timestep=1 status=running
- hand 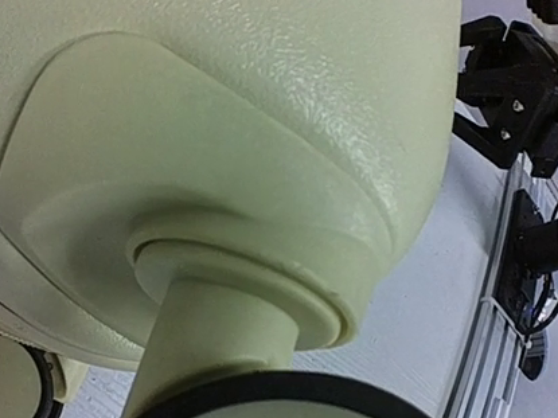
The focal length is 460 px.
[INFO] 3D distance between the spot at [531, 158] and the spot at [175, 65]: 0.242 m
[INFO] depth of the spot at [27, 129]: 0.080 m
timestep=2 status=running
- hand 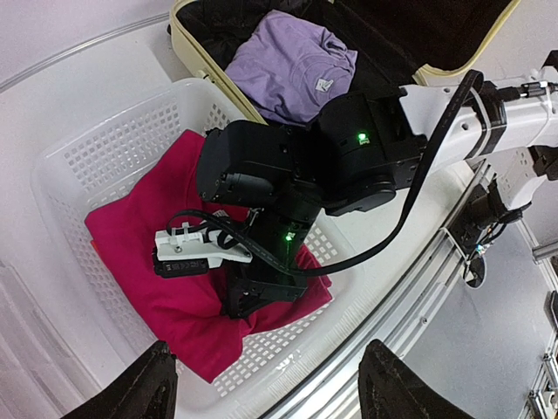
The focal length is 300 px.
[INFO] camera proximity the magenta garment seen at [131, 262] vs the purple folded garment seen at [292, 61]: the magenta garment
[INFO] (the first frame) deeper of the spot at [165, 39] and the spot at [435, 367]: the spot at [435, 367]
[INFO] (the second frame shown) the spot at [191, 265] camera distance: 0.266 m
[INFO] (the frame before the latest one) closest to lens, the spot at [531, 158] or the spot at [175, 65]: the spot at [175, 65]
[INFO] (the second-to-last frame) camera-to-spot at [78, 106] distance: 0.077 m
